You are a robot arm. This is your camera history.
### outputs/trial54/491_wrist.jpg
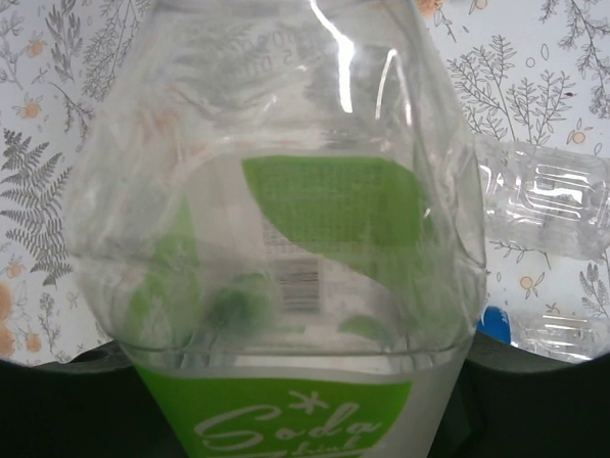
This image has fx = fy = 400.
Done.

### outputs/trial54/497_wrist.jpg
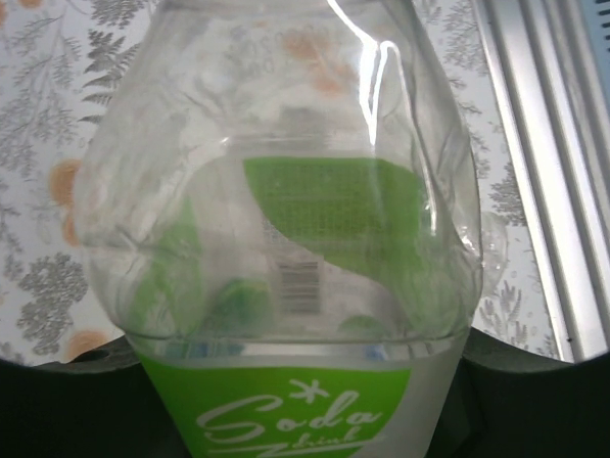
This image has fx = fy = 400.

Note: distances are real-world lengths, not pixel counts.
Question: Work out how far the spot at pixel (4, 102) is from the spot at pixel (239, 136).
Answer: 0.216 m

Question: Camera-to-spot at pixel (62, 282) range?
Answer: 0.338 m

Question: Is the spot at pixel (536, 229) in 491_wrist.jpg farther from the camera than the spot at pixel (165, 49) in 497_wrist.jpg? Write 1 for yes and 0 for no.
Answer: 0

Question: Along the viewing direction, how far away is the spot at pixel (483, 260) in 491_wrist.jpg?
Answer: 0.294 m

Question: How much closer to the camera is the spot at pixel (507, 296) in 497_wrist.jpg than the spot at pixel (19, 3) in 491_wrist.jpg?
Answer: 0.054 m

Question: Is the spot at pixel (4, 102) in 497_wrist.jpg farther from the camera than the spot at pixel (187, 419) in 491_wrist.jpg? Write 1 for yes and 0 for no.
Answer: 1

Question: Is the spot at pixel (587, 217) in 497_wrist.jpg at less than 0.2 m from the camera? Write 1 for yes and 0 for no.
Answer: 0

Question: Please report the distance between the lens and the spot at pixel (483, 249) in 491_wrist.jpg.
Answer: 0.294 m

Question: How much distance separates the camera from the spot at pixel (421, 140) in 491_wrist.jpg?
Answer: 0.310 m

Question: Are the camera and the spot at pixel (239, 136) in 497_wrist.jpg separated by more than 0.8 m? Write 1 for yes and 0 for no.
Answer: 0

